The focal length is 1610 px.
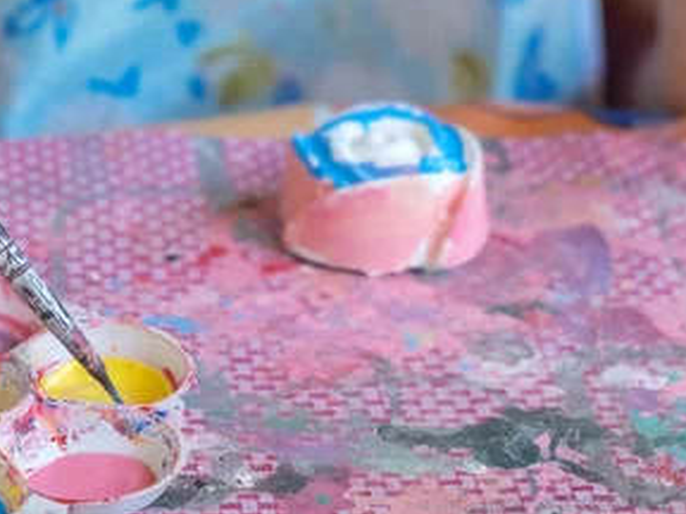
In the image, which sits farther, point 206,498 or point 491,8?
point 491,8

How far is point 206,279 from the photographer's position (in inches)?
28.9

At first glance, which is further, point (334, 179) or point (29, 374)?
point (334, 179)

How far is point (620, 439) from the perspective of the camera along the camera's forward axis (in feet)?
2.13

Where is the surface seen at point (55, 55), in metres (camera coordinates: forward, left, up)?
(0.94, 0.17, 0.12)

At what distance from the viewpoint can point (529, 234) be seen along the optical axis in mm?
795

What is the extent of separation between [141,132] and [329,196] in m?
0.14

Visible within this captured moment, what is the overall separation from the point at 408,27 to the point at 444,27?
0.07ft

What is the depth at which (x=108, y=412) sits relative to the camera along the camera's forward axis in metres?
0.60

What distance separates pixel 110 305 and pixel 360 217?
0.12m

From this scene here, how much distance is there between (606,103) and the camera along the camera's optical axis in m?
1.04

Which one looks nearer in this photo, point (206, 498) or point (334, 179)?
point (206, 498)

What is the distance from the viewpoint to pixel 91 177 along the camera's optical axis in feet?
2.61

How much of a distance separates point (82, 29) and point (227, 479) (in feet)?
1.36

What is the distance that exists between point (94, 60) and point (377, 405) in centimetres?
39

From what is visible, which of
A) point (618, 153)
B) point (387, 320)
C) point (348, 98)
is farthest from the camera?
point (348, 98)

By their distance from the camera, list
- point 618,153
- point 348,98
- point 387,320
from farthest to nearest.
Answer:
point 348,98 > point 618,153 > point 387,320

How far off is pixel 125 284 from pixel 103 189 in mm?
84

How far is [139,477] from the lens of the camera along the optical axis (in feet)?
1.92

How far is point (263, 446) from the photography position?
2.04ft

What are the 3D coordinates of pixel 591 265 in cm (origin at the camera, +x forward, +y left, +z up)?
(77, -12, 0)

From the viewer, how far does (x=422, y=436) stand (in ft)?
2.09

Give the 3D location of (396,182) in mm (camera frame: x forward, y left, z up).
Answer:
(740, -25, 34)
